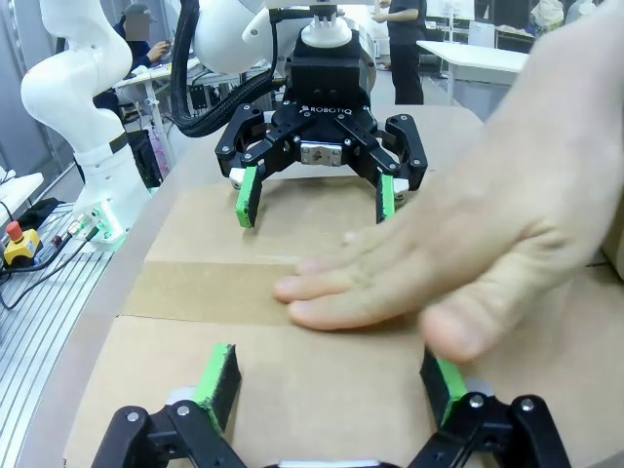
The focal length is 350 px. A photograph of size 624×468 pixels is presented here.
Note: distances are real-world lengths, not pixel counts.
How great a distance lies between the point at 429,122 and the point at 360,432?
648mm

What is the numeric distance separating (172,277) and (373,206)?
0.154 metres

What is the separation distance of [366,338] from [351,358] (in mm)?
14

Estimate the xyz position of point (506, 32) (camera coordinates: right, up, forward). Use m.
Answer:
(3.052, 3.325, 4.245)

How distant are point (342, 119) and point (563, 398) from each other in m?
0.231

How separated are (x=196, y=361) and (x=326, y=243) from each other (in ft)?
0.371

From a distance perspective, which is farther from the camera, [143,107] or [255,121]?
[143,107]

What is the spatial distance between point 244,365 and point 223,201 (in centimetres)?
15.4

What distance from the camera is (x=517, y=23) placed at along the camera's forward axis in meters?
4.338

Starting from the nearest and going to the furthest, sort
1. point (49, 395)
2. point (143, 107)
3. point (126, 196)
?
point (49, 395)
point (126, 196)
point (143, 107)

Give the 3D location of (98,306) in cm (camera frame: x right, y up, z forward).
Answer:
(-23.8, -7.0, 33.8)

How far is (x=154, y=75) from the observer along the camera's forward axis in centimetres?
168.1

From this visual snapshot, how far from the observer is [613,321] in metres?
0.153

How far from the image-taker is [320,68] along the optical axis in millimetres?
238

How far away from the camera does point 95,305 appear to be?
33.8 centimetres

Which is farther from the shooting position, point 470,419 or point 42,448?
point 42,448

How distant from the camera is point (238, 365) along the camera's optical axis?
16.2cm

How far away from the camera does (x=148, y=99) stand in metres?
1.778

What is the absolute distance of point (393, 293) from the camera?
6.01 inches

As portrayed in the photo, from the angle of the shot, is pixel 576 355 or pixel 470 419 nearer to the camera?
pixel 470 419

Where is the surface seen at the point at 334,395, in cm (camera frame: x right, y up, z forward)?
(1.0, -6.8, 14.7)

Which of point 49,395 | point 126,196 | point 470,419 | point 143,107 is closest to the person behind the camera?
point 470,419

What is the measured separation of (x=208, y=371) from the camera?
0.387 feet
